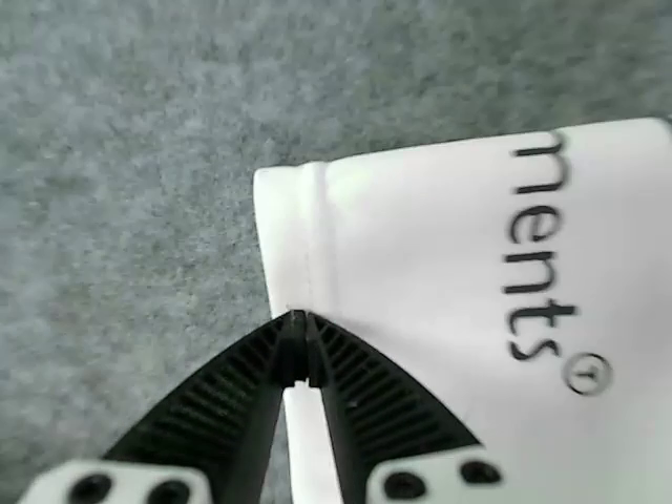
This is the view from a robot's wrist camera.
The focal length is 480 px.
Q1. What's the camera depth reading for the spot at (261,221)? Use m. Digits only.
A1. 0.126

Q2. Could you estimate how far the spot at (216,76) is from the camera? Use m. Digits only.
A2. 0.120

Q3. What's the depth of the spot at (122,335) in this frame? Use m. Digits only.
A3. 0.135

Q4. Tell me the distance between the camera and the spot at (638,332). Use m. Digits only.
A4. 0.125

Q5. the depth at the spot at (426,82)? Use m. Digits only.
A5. 0.117

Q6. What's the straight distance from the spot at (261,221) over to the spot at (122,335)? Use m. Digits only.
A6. 0.052

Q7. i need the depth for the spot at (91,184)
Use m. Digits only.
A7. 0.127

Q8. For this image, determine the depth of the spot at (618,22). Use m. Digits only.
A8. 0.113

